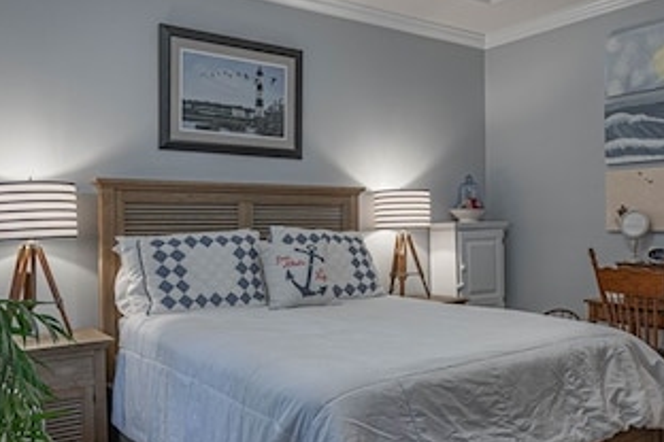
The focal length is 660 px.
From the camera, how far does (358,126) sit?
447 cm

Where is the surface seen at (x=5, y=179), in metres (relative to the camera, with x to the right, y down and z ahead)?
(-1.57, -0.20, 3.27)

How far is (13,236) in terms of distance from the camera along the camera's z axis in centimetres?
293

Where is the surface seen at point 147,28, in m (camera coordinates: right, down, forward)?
(-1.00, -1.05, 3.67)

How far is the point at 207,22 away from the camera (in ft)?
12.7

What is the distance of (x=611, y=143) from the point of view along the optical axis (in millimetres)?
4180

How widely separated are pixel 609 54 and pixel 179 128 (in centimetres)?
276

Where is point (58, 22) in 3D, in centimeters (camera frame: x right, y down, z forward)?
(-138, -101, 342)

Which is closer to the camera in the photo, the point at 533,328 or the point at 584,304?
the point at 533,328

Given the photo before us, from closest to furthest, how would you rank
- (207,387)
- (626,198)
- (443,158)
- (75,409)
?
(207,387)
(75,409)
(626,198)
(443,158)

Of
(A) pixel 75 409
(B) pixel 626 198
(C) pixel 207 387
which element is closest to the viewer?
(C) pixel 207 387

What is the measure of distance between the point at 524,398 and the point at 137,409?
1681mm

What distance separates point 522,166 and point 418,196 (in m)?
1.04

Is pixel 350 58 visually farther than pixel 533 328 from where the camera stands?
Yes

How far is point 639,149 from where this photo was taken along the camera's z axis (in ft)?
13.2

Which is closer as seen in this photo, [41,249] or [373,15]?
[41,249]

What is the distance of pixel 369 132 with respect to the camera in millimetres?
4524

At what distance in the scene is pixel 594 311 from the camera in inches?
152

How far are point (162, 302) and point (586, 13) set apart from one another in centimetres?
331

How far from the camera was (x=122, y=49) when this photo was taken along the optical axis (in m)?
3.59

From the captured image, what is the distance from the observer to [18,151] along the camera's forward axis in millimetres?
3303

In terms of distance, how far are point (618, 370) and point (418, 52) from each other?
308cm

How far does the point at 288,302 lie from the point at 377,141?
5.42 feet
